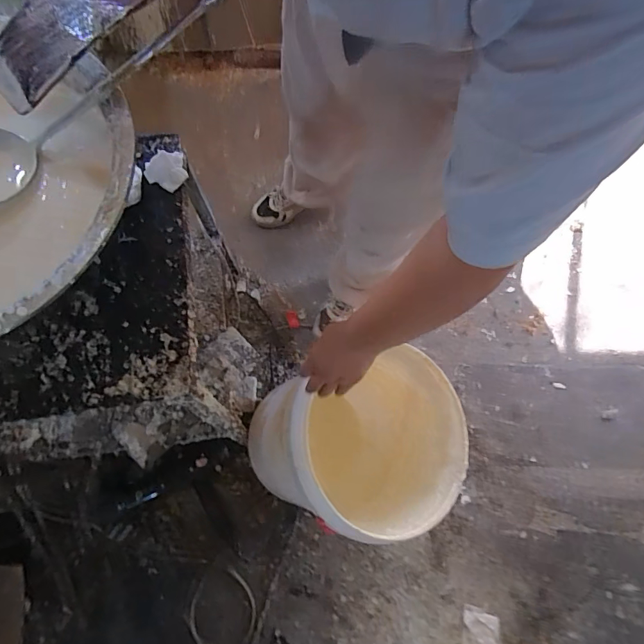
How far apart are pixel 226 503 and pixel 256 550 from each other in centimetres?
11.6

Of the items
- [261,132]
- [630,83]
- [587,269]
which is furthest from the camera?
[261,132]

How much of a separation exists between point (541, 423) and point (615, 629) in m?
0.42

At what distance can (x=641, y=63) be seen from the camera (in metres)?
0.15

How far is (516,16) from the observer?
0.16m

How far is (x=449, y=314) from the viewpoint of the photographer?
1.246ft

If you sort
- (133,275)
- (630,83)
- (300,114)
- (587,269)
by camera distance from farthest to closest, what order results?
(587,269) > (300,114) > (133,275) > (630,83)

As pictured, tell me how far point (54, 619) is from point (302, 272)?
912 millimetres

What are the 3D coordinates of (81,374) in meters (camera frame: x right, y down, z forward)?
(-0.307, 0.066, 0.551)

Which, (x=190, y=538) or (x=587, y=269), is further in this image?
(x=587, y=269)

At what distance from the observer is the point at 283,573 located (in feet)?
3.11

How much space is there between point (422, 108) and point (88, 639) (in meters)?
1.15

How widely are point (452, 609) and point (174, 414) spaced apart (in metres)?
0.72

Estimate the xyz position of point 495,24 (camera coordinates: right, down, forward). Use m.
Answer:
(0.071, -0.123, 0.168)

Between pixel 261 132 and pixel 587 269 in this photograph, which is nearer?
pixel 587 269

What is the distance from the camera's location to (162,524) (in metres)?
0.95

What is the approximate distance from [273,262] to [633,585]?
43.25 inches

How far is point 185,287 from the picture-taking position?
57.8 cm

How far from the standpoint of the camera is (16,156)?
496 mm

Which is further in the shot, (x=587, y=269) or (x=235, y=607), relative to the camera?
(x=587, y=269)

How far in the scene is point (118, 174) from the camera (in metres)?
0.46

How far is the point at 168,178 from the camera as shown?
0.61 meters

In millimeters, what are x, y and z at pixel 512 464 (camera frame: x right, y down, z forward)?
(446, 331, 1015)
